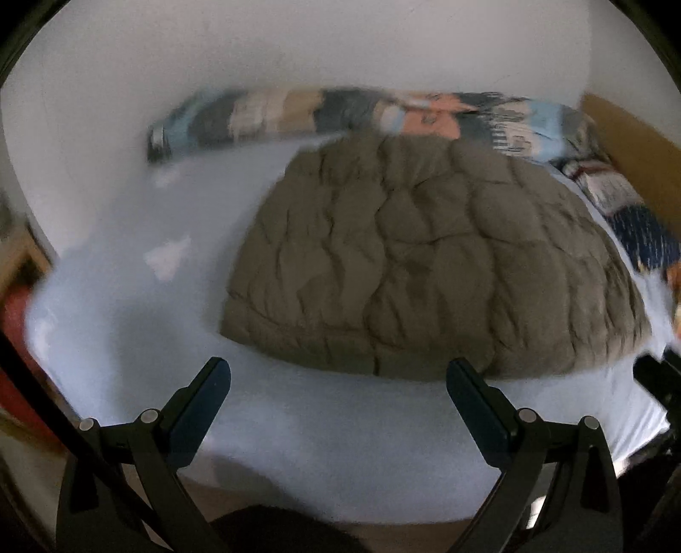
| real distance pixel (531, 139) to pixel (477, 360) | 84cm |
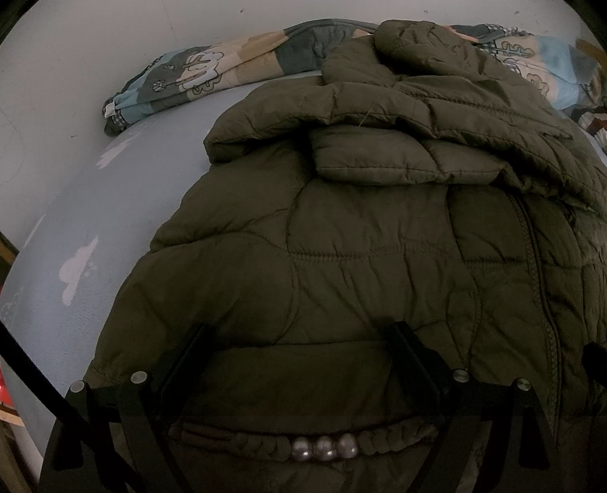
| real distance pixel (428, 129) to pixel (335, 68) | 14cm |
